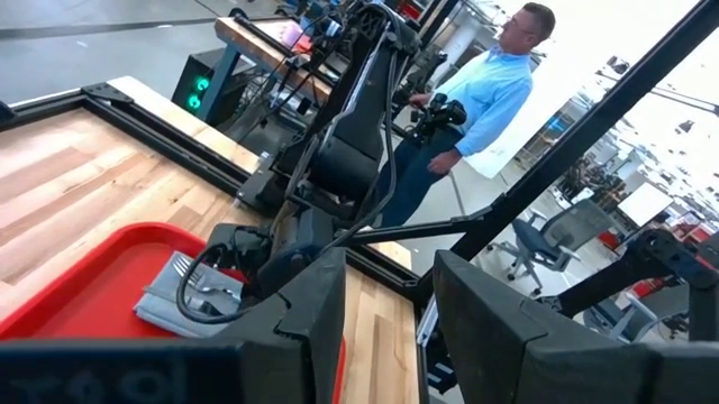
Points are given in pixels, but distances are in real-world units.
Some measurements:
Question: What is the Euclidean distance between pixel x=555, y=47 and pixel x=253, y=136?
Answer: Approximately 407 cm.

Question: Could you estimate how far pixel x=234, y=292 is from the camera?
Answer: Approximately 52 cm.

Question: depth of pixel x=151, y=61 relative to pixel x=279, y=80, how much more
Answer: Approximately 109 cm.

